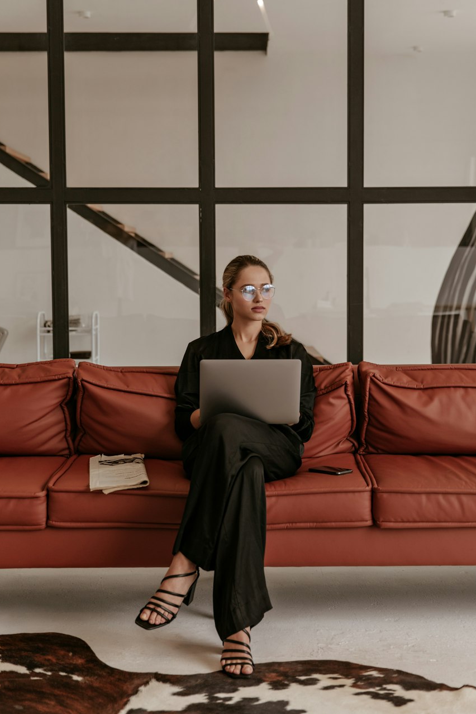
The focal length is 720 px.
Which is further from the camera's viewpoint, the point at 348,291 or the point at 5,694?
the point at 348,291

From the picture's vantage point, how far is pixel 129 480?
2.50 meters

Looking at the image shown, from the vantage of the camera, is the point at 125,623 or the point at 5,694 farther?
the point at 125,623

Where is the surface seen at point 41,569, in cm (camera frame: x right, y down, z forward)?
(-80, 87, 299)

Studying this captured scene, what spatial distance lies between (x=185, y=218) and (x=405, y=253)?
3.62 ft

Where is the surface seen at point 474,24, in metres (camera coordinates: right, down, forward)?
(1.15, -1.62, 3.43)

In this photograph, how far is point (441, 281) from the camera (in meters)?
3.55

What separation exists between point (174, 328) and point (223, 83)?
122 centimetres

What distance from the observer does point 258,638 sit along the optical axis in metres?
2.36

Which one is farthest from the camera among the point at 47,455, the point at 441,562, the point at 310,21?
the point at 310,21

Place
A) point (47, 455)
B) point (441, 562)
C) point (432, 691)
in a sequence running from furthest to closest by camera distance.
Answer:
point (47, 455)
point (441, 562)
point (432, 691)

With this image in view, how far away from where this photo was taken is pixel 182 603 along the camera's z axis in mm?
2561

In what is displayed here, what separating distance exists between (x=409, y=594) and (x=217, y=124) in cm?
230

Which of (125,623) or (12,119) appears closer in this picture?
(125,623)

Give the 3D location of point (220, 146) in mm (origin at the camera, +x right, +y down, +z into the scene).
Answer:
(-84, -1037, 3512)

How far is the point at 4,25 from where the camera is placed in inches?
137

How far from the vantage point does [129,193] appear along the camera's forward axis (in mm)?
3527

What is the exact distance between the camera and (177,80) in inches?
138

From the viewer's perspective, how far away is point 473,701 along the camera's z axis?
76.9 inches

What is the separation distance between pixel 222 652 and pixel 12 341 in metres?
1.99

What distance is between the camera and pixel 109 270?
357 centimetres

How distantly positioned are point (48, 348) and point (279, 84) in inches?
68.2

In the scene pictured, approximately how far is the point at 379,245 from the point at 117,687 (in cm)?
234
